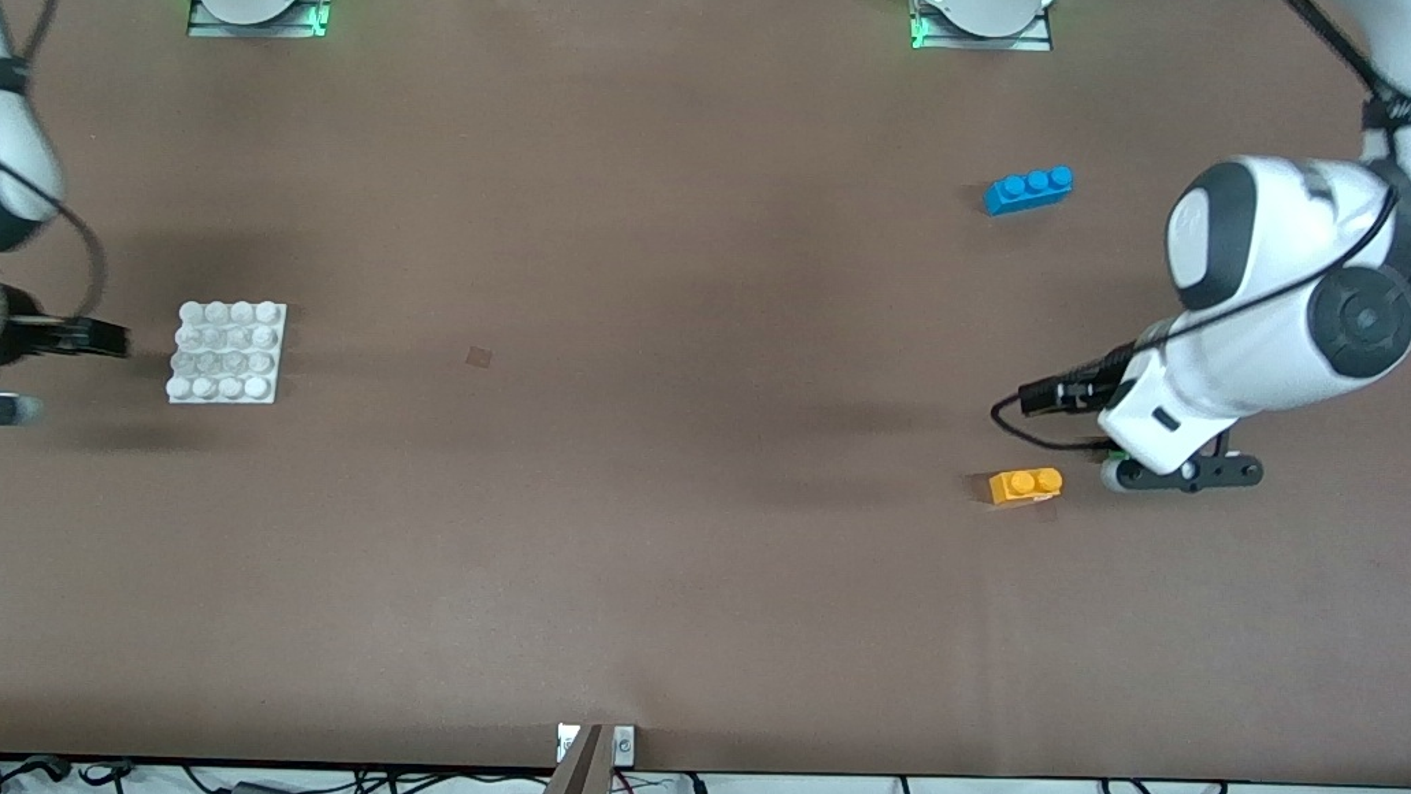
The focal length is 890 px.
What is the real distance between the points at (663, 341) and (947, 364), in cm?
35.3
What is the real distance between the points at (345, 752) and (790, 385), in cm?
65.4
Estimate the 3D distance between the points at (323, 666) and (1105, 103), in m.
1.229
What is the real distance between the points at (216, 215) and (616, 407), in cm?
58.5
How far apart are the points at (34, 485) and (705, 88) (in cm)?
98.0
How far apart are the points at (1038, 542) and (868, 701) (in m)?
0.273
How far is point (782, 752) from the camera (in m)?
0.963
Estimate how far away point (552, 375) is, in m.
1.103
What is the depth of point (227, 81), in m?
1.242
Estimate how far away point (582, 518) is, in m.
1.045
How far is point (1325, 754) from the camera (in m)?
0.964
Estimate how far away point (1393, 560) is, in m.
1.024
